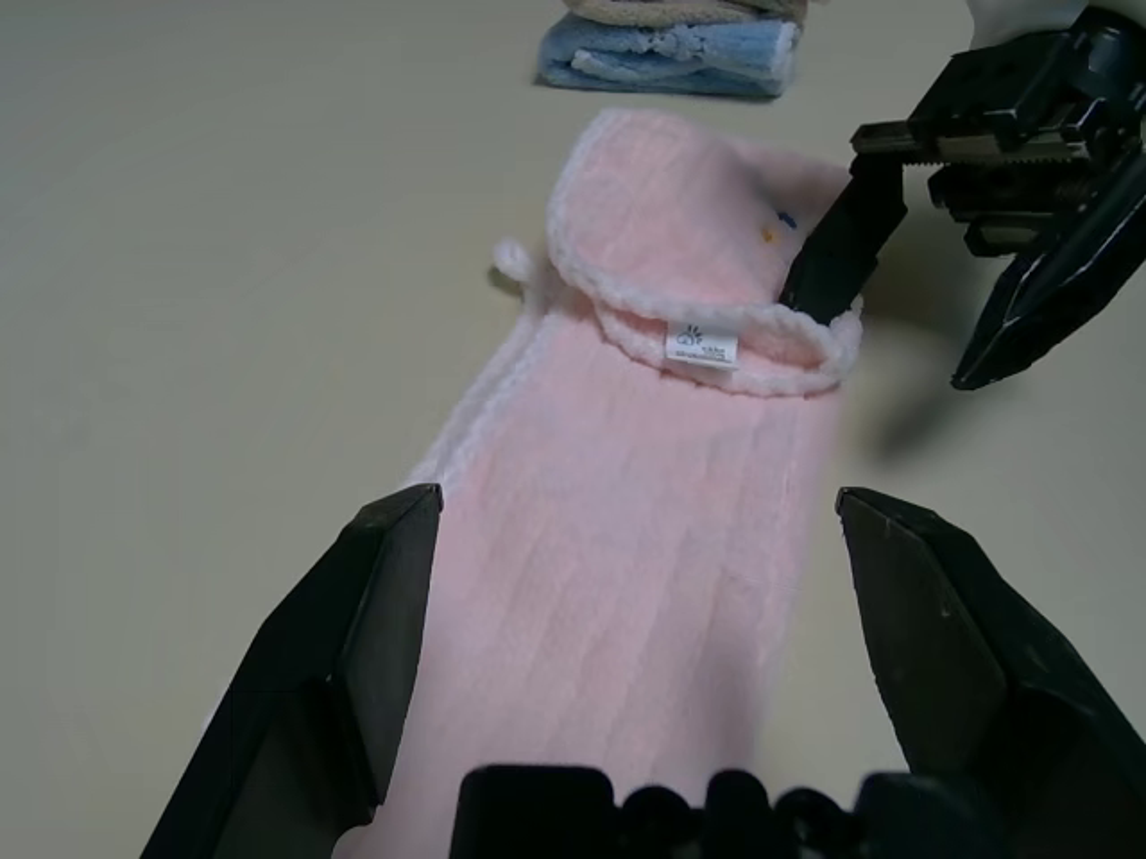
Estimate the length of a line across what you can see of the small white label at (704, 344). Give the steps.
True size: about 2.5 cm
Edge pixels: (667, 338), (736, 350)
Size in the image = sqrt((736 - 667)^2 + (350 - 338)^2) = 70 px
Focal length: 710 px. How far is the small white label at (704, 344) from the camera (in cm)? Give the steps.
Distance = focal length * true size / size in the image = 710 * 2.5 / 70 = 25.4 cm
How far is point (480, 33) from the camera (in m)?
0.579
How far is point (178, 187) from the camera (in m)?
0.400
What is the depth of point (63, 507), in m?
0.238
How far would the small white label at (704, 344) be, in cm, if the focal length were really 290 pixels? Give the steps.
Distance = focal length * true size / size in the image = 290 * 2.5 / 70 = 10.4 cm
